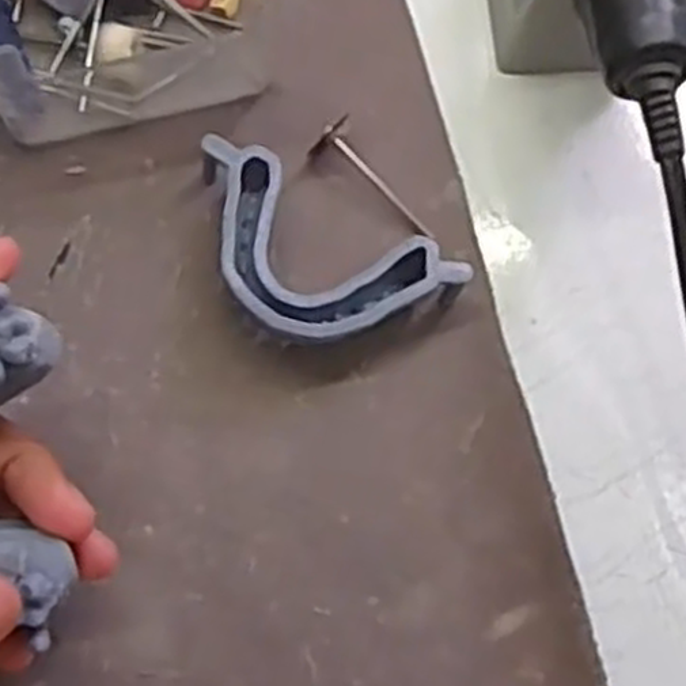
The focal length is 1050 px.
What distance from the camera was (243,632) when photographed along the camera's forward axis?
281mm

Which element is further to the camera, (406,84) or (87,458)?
(406,84)

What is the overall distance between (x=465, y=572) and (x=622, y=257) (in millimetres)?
113

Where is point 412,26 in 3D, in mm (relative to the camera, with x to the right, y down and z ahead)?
(22, -103, 347)

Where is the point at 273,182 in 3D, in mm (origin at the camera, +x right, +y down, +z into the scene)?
(-20, -47, 305)

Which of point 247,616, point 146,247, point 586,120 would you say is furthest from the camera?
point 586,120

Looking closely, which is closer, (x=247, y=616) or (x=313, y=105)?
(x=247, y=616)

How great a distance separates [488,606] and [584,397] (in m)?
0.071

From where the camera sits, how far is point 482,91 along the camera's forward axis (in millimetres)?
345

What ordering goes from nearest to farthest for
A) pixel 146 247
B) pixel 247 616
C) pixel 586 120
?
pixel 247 616 → pixel 146 247 → pixel 586 120

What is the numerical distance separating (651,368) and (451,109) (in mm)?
101

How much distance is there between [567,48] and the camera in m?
0.335

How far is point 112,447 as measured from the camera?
0.292 metres

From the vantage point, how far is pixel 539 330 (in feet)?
1.070

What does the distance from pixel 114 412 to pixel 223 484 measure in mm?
37

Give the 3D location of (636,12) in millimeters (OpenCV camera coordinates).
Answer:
(78, -89, 293)

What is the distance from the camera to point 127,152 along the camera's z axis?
0.321 m

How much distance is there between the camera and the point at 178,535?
0.939ft

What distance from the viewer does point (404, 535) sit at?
0.294 meters

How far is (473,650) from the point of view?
28.7 centimetres

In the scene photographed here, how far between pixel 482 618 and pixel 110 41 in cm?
19.9

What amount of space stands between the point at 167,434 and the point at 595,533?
0.125 m

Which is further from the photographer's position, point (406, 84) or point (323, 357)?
point (406, 84)
